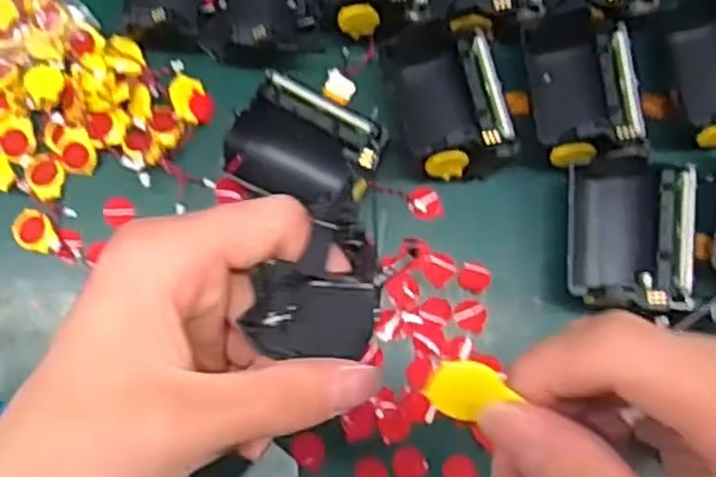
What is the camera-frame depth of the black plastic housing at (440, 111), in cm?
36.0
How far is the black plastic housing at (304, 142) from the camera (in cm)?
36.7
